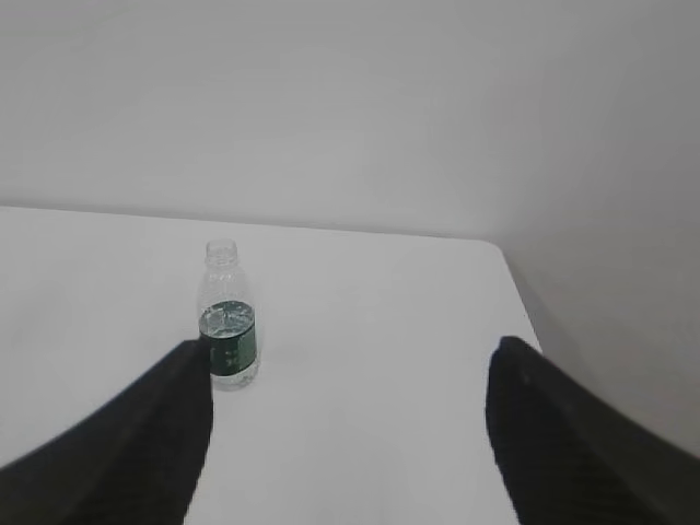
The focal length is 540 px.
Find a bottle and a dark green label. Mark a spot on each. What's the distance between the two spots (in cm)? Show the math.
Bottle: at (224, 301), depth ~ 53.7 cm
Dark green label: at (226, 323), depth ~ 53.9 cm
Offset across the image ~ 2.2 cm
Depth offset = 53.9 - 53.7 = 0.2 cm
Distance = sqrt(offset across the image**2 + depth offset**2) = sqrt(2.2**2 + 0.2**2) = 2.2 cm
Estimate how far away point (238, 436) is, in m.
0.53
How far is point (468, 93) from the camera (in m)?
0.76
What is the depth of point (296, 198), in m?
0.87
